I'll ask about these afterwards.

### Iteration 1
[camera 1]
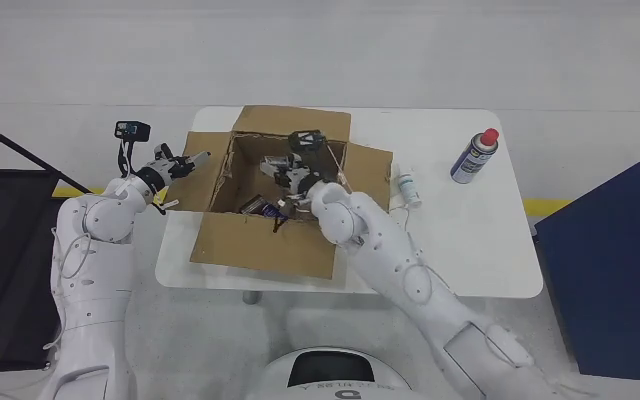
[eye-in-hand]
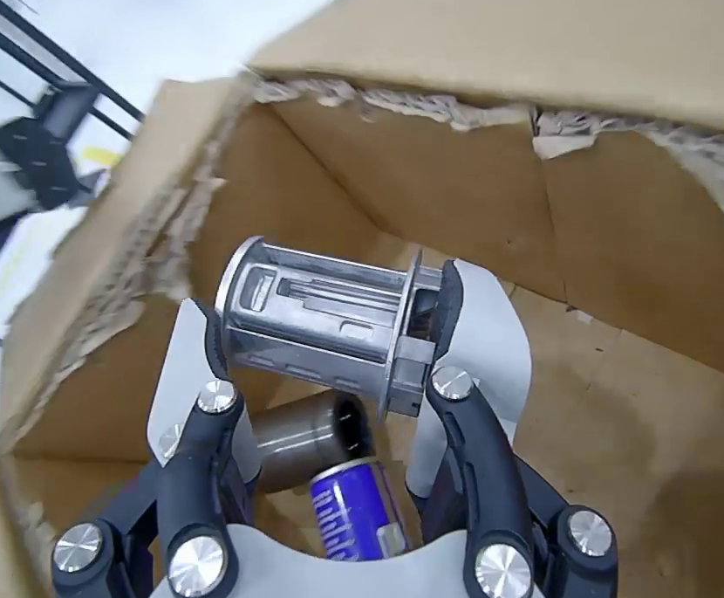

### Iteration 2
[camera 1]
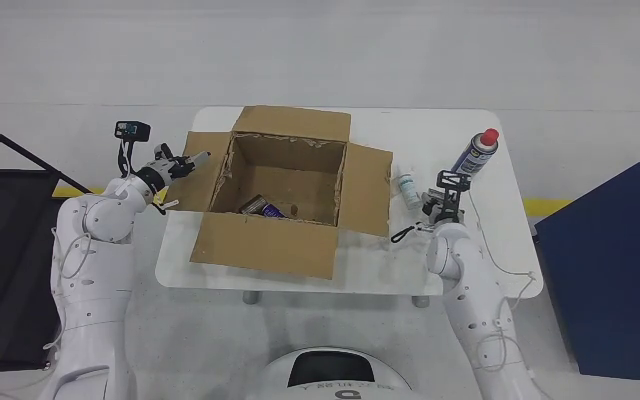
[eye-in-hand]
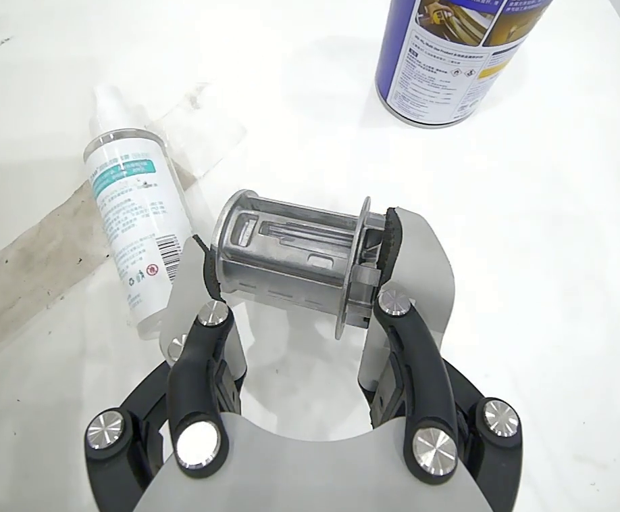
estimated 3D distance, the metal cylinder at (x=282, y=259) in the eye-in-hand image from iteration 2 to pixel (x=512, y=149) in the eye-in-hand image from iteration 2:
156 millimetres
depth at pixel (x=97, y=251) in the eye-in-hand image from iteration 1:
216 millimetres
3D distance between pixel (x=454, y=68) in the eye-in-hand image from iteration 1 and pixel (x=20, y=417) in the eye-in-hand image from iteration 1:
245 millimetres
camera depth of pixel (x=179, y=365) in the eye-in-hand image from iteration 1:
101 millimetres
